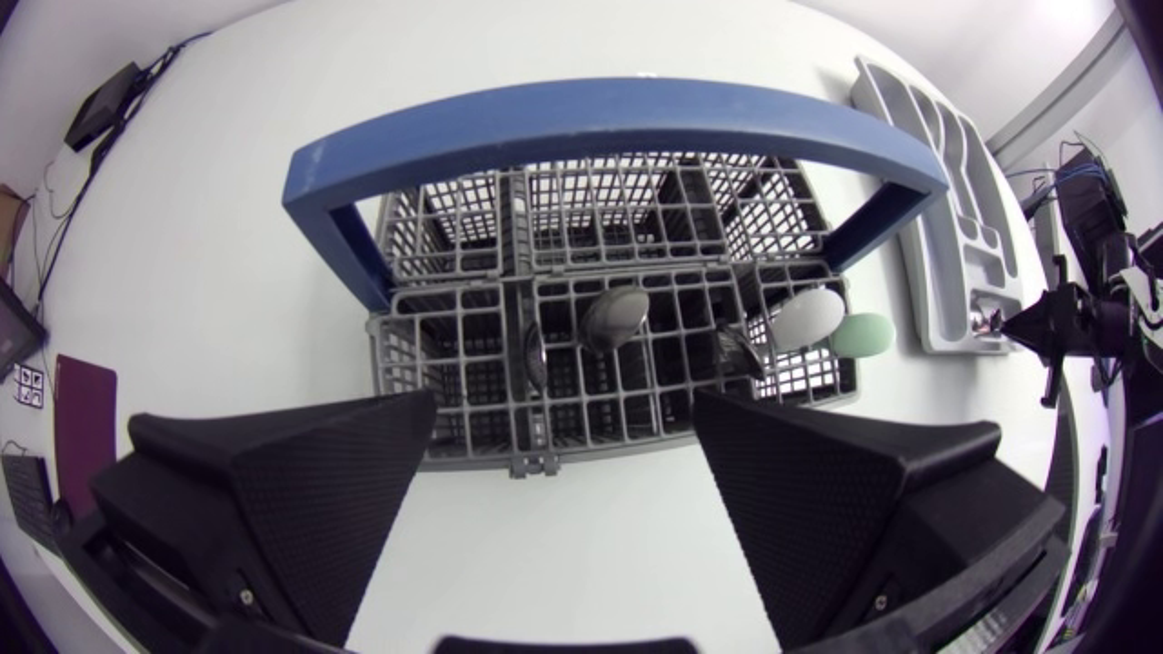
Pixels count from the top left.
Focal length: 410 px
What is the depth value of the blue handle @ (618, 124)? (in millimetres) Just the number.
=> 74
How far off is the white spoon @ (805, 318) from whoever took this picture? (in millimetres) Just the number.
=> 144
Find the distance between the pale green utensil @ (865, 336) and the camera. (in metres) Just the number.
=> 0.149
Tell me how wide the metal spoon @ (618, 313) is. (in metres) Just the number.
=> 0.020
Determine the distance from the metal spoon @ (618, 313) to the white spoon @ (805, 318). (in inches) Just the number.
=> 3.1
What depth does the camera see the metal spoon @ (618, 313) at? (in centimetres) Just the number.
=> 13.9
